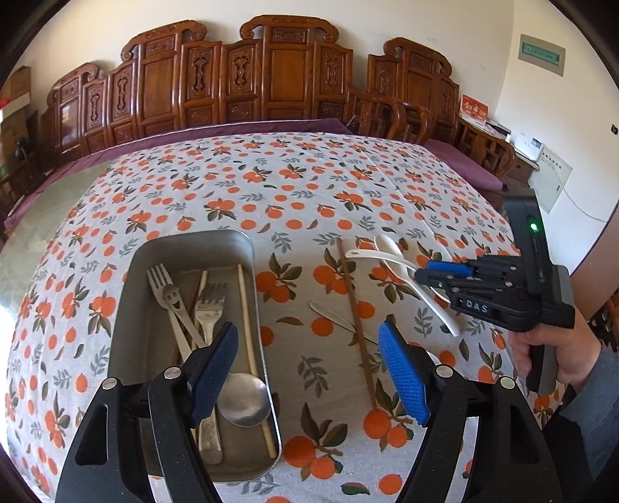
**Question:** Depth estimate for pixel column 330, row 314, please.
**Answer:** 9.0 in

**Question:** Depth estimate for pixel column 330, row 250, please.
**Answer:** 11.5 in

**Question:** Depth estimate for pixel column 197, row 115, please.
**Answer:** 38.0 in

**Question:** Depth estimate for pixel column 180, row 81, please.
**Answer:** 32.5 in

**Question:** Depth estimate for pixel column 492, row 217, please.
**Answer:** 16.7 in

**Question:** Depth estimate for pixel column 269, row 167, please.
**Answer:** 17.0 in

